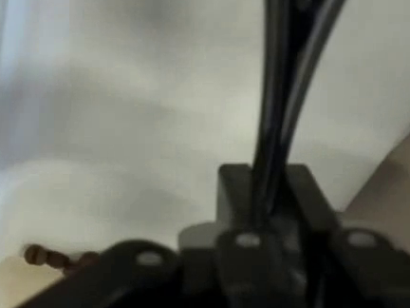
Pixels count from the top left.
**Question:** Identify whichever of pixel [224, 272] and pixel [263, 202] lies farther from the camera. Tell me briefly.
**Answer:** Farther: pixel [263, 202]

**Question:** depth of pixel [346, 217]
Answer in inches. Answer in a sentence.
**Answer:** Its depth is about 9.4 in.

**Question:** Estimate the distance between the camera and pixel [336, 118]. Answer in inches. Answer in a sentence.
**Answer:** It's roughly 8.0 in from the lens.

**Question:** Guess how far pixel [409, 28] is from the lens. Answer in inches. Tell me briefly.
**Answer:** Roughly 7.0 in from the viewpoint.

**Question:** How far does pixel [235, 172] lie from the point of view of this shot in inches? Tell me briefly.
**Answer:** Maybe 6.4 in.

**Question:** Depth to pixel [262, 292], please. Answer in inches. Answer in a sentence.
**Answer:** It's 4.1 in away.

